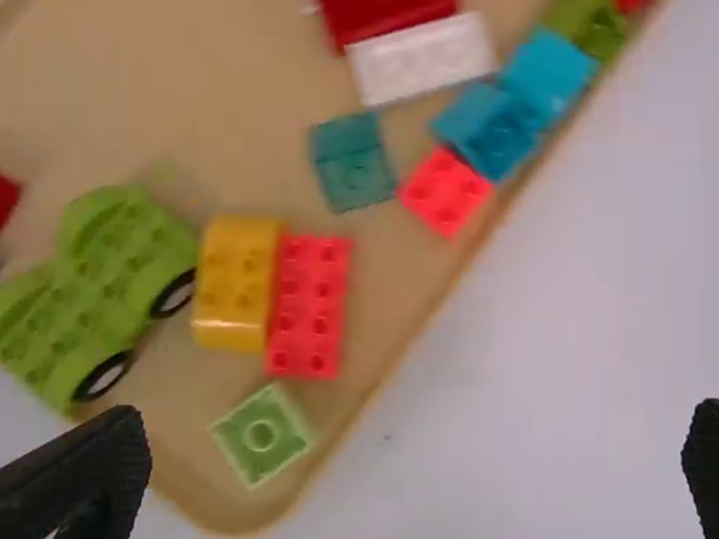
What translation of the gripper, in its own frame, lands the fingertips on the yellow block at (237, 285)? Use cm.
The hand-frame displacement from the fingertips to the yellow block at (237, 285) is 7.9 cm to the left, 5.7 cm down and 14.0 cm forward.
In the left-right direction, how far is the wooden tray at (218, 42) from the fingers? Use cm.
The off-center distance of the wooden tray at (218, 42) from the gripper centerline is 10.1 cm to the left.
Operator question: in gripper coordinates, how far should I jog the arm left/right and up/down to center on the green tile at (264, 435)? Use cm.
Aligning the claw with the green tile at (264, 435) in gripper coordinates takes 6.5 cm to the left and 11.0 cm down.
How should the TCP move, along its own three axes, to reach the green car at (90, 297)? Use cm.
The TCP reaches the green car at (90, 297) after a tool-frame translation of 14.3 cm to the left, 6.0 cm down and 13.5 cm forward.
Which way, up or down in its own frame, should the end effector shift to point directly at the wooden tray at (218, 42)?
For pointing at the wooden tray at (218, 42), the required vertical shift in the gripper's own frame is up.
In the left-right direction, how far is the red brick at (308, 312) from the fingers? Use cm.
The off-center distance of the red brick at (308, 312) from the gripper centerline is 4.9 cm to the left.
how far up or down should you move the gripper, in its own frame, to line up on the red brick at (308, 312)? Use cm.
The up/down offset of the red brick at (308, 312) from the tool axis, in the tool frame, is 7.2 cm down.
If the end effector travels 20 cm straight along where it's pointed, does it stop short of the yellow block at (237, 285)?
no
